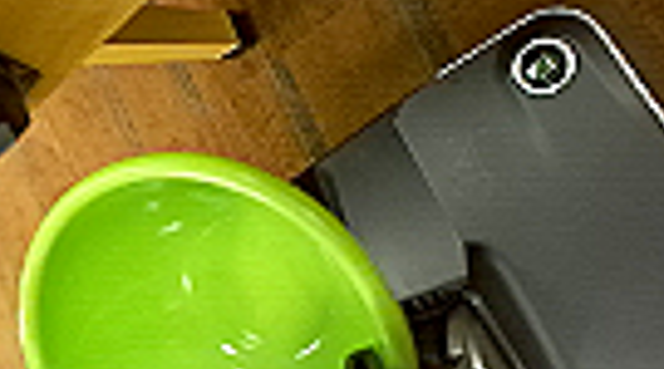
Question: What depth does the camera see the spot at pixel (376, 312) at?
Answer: Estimated at 124 millimetres.

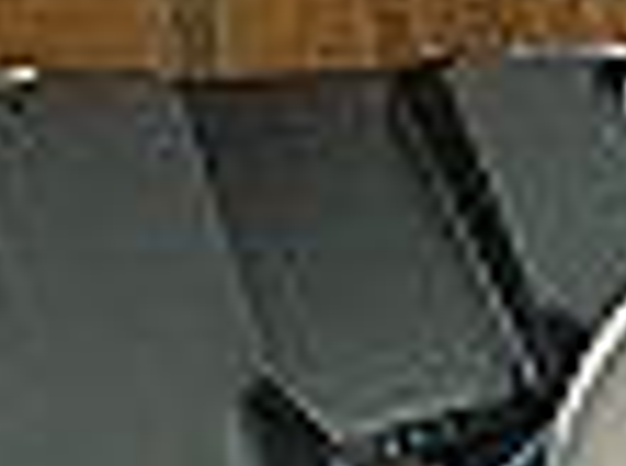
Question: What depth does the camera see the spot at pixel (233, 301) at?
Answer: Estimated at 543 millimetres.

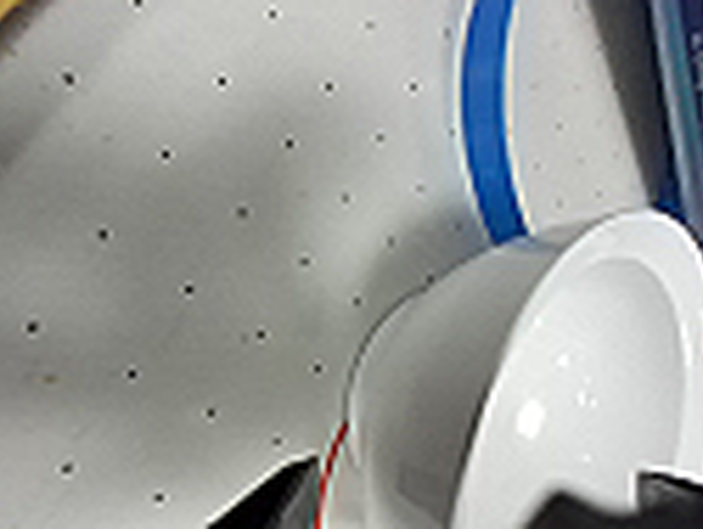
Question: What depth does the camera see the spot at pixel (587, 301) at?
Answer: Estimated at 184 millimetres.

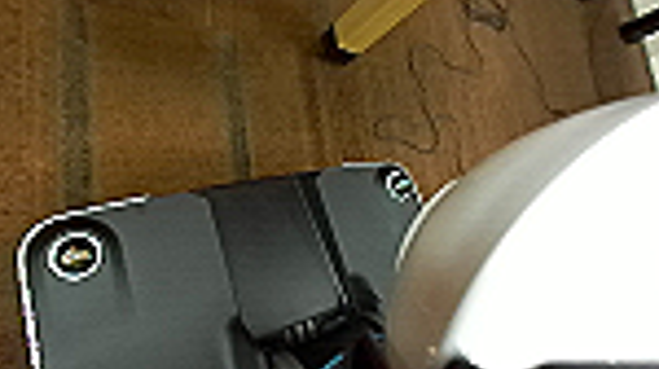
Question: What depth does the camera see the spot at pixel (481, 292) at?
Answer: Estimated at 99 millimetres.

